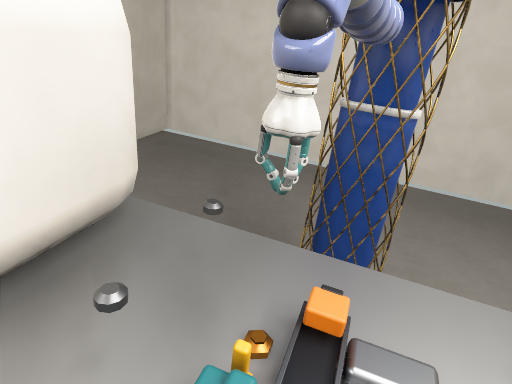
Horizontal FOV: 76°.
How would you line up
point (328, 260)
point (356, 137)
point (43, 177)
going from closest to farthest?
point (43, 177), point (328, 260), point (356, 137)

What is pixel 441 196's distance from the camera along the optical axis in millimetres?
3662

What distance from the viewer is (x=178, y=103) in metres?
4.670

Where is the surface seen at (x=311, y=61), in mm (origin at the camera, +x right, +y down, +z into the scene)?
(72, -170, 426)

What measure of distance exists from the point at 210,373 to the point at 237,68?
4077 millimetres

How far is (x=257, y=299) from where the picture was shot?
0.838 meters

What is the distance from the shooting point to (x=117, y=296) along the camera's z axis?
1.791 ft

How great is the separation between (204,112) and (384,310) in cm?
412.2

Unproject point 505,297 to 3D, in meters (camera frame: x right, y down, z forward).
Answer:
(1.687, 0.713, 2.215)

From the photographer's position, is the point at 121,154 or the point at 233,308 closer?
the point at 233,308

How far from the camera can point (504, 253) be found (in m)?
2.719

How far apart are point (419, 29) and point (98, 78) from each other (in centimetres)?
109.8

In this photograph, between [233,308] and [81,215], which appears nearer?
[233,308]

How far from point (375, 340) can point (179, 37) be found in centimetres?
444.0

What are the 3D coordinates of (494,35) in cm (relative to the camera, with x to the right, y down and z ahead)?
(228.3, -149.8, 313.6)

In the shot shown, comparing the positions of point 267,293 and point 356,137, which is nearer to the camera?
point 267,293

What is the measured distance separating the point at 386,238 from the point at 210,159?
2.662 metres

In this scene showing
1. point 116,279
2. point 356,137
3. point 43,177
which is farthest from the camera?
point 356,137

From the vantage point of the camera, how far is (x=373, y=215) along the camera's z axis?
1.515 m

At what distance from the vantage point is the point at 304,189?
344.9 cm

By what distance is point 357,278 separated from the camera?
95.4 cm

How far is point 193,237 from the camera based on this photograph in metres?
1.053

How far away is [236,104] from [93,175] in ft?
12.074
